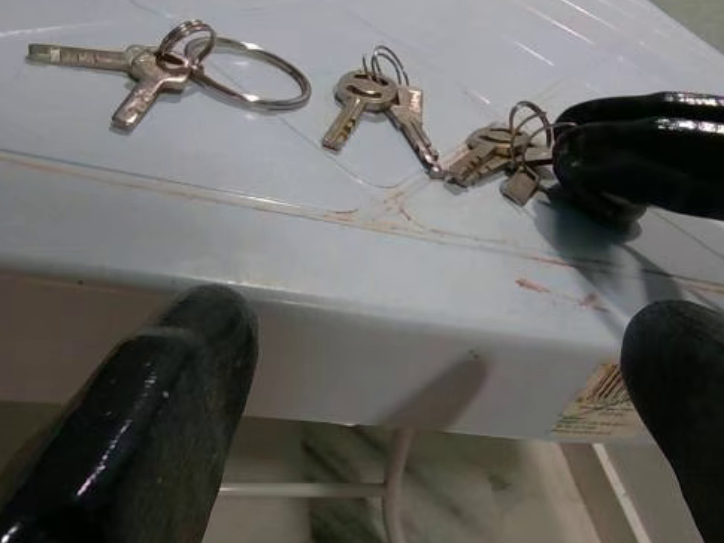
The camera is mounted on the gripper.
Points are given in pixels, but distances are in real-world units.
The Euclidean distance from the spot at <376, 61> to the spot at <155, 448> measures 20.1 cm.
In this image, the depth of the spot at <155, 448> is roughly 6.6 cm.
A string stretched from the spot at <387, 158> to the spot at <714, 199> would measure 9.4 cm.
